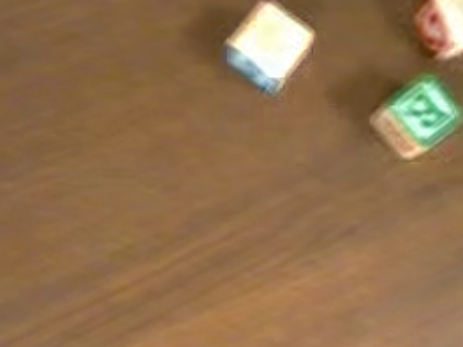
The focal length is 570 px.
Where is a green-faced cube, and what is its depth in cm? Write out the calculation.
Position in the image: (419, 117)
Endpoints: (387, 141), (448, 94)
Span in pixels = √((448 - 387)² + (141 - 94)²) = 77 px
Physical span ≈ 4.1 cm
Distance = focal length · physical span / span in pixels = 570 · 4.1 / 77 = 30.4 cm
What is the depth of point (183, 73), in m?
0.32
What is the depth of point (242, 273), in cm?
30.7
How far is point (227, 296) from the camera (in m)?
0.30
